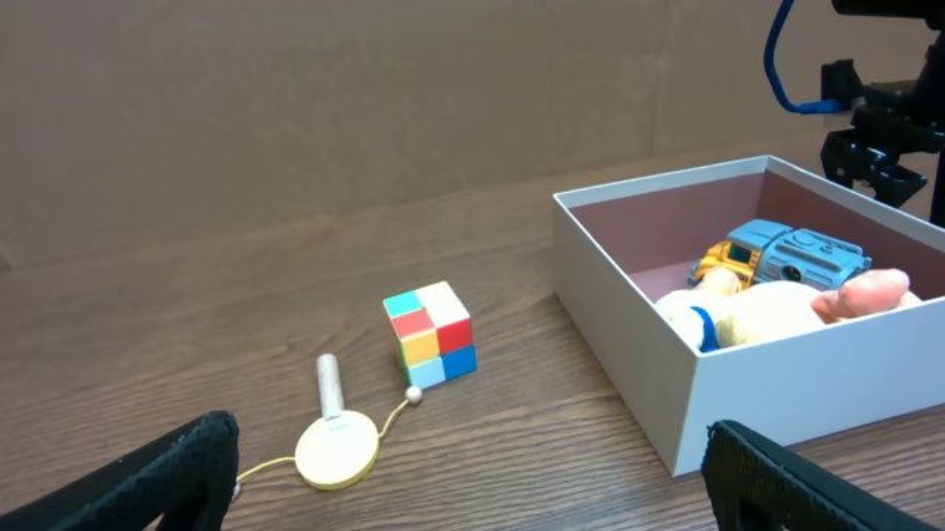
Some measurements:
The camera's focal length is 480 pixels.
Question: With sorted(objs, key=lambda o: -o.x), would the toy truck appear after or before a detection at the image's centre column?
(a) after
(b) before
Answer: b

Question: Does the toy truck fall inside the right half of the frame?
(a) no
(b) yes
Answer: b

